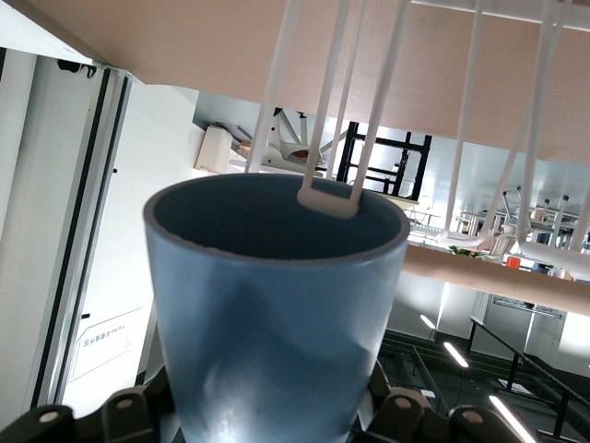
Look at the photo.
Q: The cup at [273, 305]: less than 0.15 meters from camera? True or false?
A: True
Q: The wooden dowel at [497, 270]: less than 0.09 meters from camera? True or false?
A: False
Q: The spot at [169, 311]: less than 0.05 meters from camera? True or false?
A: False
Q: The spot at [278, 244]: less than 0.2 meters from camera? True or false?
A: True
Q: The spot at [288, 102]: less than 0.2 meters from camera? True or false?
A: False
